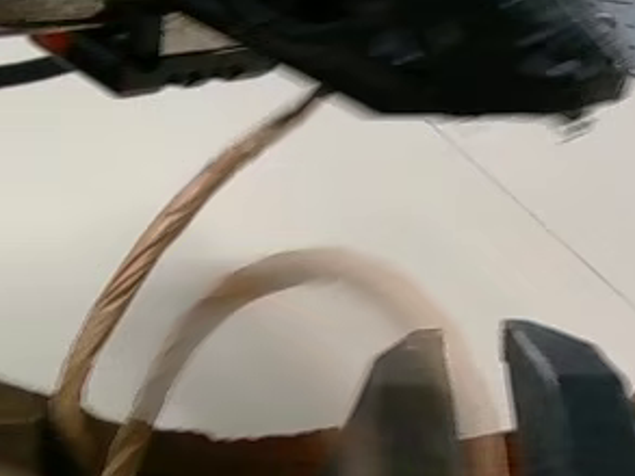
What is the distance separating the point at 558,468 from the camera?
0.070 meters

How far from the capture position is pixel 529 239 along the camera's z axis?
16.47 inches

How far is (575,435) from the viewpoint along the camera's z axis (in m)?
0.073

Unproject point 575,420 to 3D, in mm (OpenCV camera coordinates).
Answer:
(23, 17, 75)

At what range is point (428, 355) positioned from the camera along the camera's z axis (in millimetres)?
88

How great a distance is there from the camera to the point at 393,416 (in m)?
0.079

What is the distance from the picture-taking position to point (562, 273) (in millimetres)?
394

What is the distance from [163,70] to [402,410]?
0.078 meters

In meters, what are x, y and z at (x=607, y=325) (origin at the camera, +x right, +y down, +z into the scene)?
(0.127, 0.039, 0.363)

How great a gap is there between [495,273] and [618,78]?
0.312m

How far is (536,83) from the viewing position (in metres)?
0.093

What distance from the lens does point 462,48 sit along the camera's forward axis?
0.096m

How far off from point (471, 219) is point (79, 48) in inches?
12.43

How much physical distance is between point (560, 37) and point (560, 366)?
0.035m

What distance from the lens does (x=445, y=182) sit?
1.499ft

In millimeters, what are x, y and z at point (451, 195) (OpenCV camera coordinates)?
(72, -22, 448)
